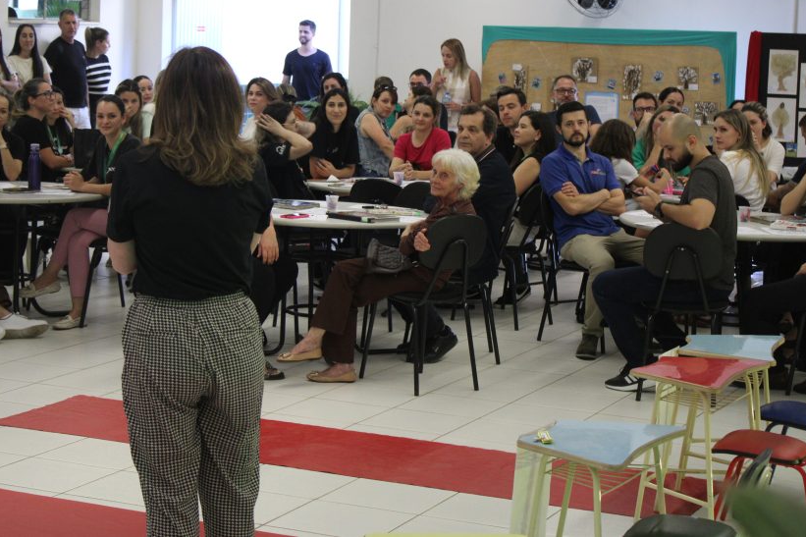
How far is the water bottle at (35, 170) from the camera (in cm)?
672.3
